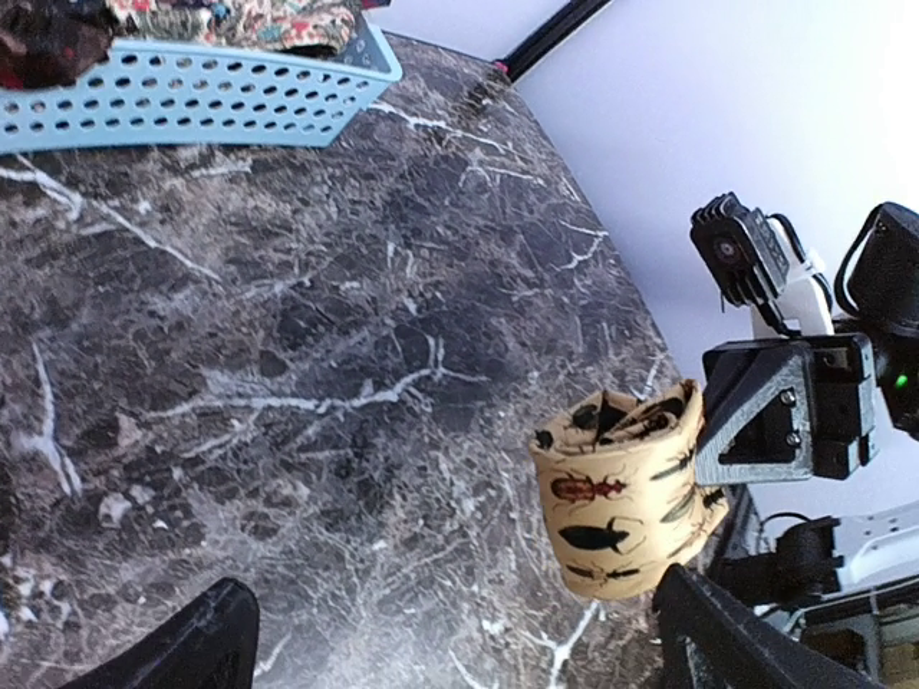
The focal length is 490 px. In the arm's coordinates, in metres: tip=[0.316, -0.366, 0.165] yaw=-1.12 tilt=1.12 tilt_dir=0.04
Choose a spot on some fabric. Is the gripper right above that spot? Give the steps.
Fabric: pixel (626, 513)
Where the gripper would land: (248, 602)
Gap right in the image ≈ 0.081 m
Gap up in the image ≈ 0.031 m
Image right, in the arm's axes = (cos(yaw), sin(yaw)) = (cos(-1.12), sin(-1.12)) = (0.436, -0.900)
Image up, in the arm's axes = (-sin(yaw), cos(yaw)) = (0.900, 0.436)
Move = gap right · image right + gap up · image up = 0.081 · (0.436, -0.900) + 0.031 · (0.900, 0.436) = (0.063, -0.059) m
Goal = tip + move = (0.316, -0.366) + (0.063, -0.059) = (0.379, -0.425) m
Distance to move = √(0.063² + (-0.059)²) = 0.086 m
Lined up (within 0.02 m)? 0.086 ≥ 0.02, so no
